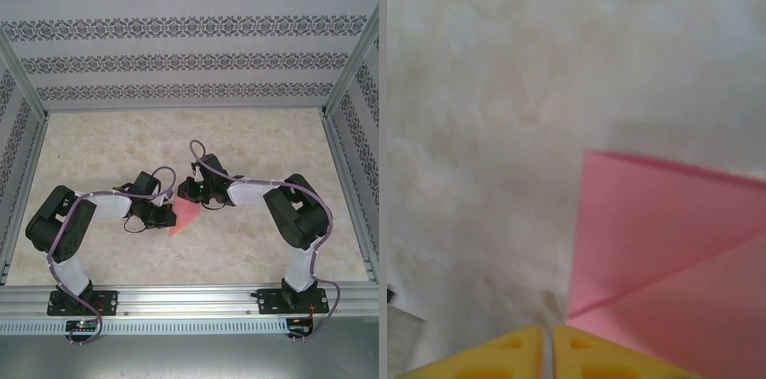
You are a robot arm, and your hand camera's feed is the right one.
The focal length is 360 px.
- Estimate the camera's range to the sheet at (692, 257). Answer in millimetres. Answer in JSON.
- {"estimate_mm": 97}
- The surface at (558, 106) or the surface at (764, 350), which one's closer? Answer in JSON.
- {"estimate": "surface at (764, 350)"}
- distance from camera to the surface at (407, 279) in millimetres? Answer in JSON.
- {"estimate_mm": 213}
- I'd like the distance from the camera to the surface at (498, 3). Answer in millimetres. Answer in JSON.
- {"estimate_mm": 143}
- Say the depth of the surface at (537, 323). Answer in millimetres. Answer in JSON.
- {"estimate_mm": 140}
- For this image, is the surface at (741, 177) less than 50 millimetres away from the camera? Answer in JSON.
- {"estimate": false}
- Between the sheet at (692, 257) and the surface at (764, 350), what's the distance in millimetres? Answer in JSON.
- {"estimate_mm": 27}
